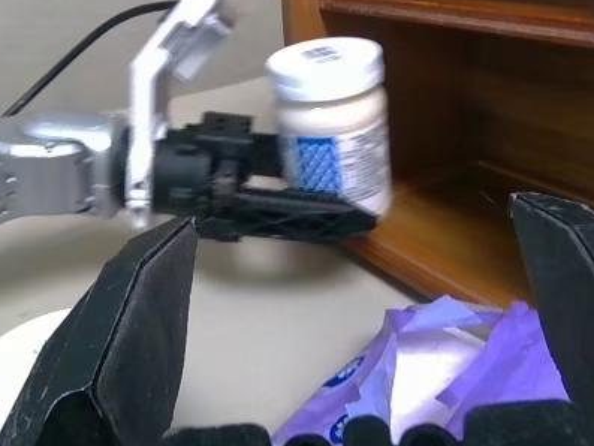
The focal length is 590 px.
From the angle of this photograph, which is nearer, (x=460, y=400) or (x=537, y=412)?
(x=537, y=412)

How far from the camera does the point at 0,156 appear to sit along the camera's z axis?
0.258m

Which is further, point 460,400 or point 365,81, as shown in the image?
point 365,81

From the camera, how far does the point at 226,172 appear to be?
279mm

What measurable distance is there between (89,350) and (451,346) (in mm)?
162

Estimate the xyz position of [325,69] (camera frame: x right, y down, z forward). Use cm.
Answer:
(1.4, -7.1, 26.8)

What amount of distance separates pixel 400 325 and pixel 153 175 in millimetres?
131

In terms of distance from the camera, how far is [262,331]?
0.992ft

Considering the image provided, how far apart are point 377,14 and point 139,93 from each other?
14.0 centimetres

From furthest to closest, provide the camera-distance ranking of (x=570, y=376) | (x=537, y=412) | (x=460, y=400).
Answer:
(x=460, y=400) → (x=570, y=376) → (x=537, y=412)

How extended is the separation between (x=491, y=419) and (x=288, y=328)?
0.246 metres

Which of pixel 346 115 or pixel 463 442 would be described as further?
pixel 346 115

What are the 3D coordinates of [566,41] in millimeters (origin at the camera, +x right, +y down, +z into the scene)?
(112, -75, 239)

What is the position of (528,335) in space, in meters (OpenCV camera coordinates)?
(0.079, 0.038, 0.203)

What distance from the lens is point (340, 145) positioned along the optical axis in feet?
0.929

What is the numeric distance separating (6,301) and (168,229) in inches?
10.28

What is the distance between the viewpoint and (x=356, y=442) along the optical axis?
6.5cm

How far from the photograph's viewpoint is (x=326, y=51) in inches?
11.40

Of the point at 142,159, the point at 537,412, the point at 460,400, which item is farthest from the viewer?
the point at 142,159

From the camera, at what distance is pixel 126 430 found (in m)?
0.073

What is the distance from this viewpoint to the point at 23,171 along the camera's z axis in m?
0.264

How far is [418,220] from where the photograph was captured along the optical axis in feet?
1.240
